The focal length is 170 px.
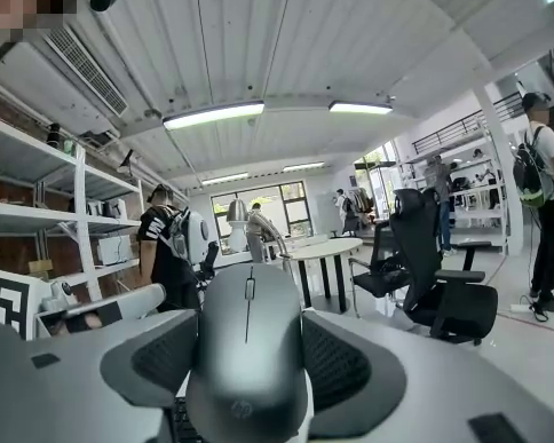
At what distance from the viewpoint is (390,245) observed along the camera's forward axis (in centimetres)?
118.7

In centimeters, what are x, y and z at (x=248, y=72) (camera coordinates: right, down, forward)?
(-26.6, -172.6, 163.6)

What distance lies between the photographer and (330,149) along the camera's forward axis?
14.492 ft

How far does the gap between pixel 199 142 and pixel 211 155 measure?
58.8 cm

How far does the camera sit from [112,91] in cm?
94.4

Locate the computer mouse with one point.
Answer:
[244, 395]

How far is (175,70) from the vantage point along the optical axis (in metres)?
1.261

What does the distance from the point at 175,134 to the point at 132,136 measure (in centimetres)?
75.4

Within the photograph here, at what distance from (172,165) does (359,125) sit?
13.654 feet

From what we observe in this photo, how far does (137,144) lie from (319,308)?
3535 millimetres

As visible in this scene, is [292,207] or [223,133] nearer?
[223,133]

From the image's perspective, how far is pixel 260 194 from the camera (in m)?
5.064

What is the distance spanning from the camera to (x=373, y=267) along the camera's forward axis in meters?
1.246

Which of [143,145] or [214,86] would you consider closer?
[214,86]

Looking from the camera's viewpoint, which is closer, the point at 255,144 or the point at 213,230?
the point at 255,144

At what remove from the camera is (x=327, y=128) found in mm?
3418

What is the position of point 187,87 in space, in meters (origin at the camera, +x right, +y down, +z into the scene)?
(-0.980, -1.570, 1.544)

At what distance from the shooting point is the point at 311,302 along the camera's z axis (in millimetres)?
2090
